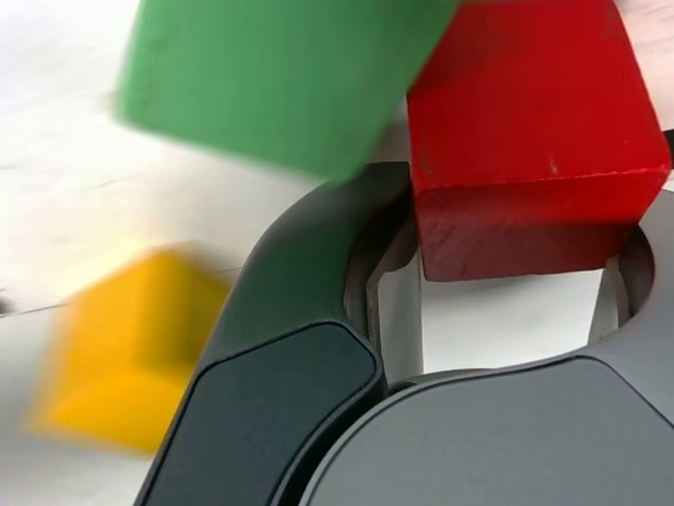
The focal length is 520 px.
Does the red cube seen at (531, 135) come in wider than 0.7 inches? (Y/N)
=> Y
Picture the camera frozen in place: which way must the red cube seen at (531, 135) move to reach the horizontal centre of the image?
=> left
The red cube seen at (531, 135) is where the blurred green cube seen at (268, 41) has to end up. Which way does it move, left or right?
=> right
